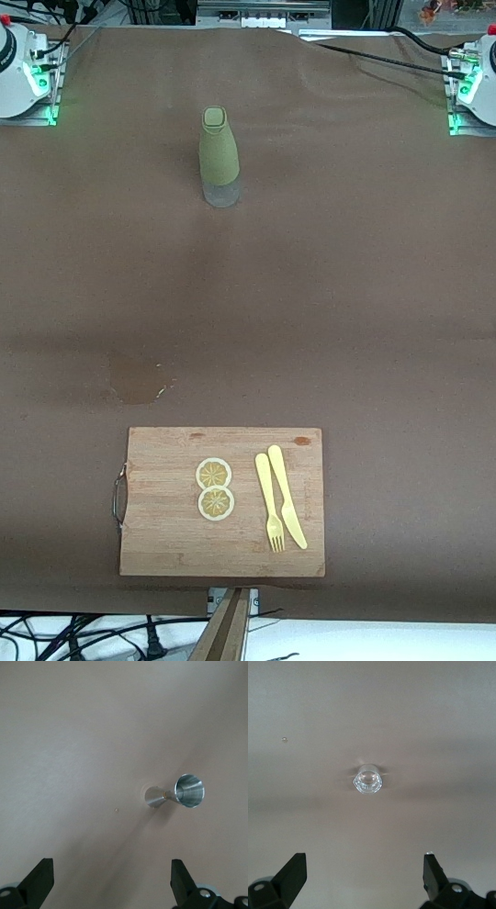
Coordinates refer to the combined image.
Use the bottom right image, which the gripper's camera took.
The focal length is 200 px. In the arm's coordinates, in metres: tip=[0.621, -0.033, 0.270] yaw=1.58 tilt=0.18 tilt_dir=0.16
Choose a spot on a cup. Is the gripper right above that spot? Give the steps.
Cup: at (367, 778)
Spot straight below the gripper: (369, 776)
Offset right in the image ≈ -0.004 m
Offset up in the image ≈ -0.005 m
Image right, in the arm's axes = (cos(yaw), sin(yaw)) = (cos(1.58), sin(1.58)) = (-0.009, 1.000)
Image up, in the arm's axes = (-sin(yaw), cos(yaw)) = (-1.000, -0.009)
Move = offset right × image right + offset up × image up = -0.004 × (-0.009, 1.000) + (-0.005) × (-1.000, -0.009) = (0.005, -0.004) m
Target = tip + move = (0.621, -0.033) + (0.005, -0.004) = (0.626, -0.037) m
Distance to move = √(0.005² + (-0.004)²) = 0.006 m
Lined up (within 0.02 m)? 0.006 < 0.02, so yes
